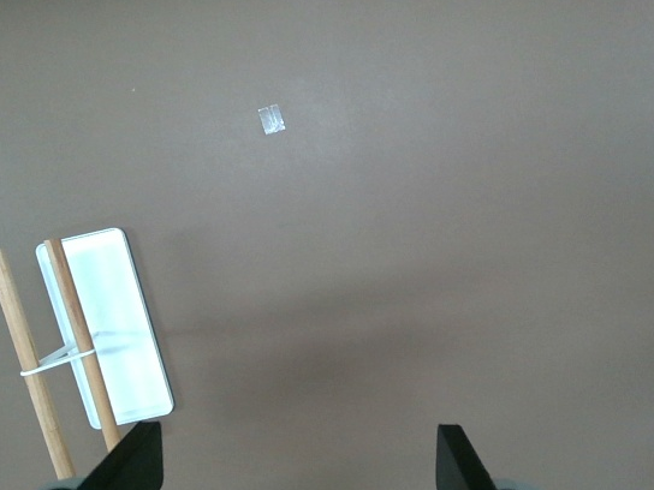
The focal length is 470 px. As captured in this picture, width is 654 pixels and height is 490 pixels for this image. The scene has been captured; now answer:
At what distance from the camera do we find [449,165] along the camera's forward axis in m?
0.563

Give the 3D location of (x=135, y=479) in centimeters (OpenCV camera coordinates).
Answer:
(-5.3, 6.5, 12.7)

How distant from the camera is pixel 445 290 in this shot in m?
0.578

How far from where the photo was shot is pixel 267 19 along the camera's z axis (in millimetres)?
544

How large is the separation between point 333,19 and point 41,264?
45.5 cm

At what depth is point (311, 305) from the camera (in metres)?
0.577

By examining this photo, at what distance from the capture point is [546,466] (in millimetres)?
603

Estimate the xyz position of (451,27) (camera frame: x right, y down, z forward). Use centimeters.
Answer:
(14.6, -25.5, 54.8)

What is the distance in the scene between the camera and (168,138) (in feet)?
1.820

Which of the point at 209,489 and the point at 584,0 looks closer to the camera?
the point at 584,0

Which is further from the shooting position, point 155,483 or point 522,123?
point 522,123

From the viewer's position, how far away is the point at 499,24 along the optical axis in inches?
21.58

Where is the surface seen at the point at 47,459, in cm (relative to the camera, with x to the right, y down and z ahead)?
(-36.0, 27.7, 59.1)

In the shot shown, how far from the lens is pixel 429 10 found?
1.790ft

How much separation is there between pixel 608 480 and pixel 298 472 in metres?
0.415

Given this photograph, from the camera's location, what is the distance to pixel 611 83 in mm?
556

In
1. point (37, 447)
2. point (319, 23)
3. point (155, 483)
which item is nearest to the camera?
point (155, 483)

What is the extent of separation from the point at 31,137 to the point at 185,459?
44.0 centimetres

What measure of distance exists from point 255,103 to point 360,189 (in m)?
0.159

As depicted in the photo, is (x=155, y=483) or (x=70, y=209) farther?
(x=70, y=209)

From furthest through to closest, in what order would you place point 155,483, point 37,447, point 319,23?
1. point 37,447
2. point 319,23
3. point 155,483

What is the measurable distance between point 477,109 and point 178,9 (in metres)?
0.368

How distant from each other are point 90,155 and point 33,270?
0.522ft
